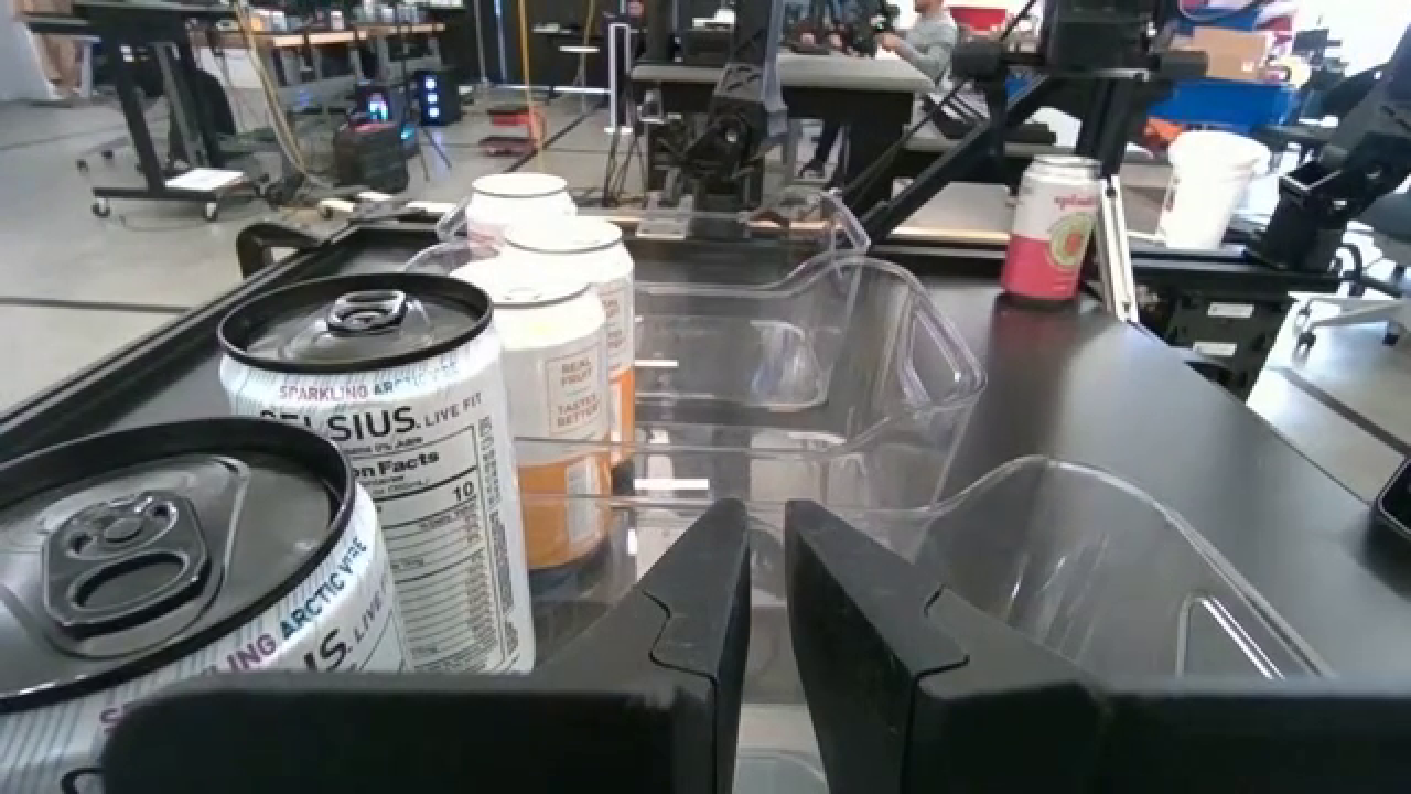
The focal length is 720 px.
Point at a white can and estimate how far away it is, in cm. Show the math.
Location: (552, 320)
Opposite edges: (522, 269), (595, 547)
Apparent size = √((595 - 522)² + (547 - 269)²) = 287 px
Real size ≈ 11.0 cm
Depth = focal length · real size / apparent size = 720 · 11.0 / 287 = 27.6 cm
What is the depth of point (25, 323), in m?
2.189
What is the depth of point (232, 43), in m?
3.315
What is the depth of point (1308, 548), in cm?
34.3
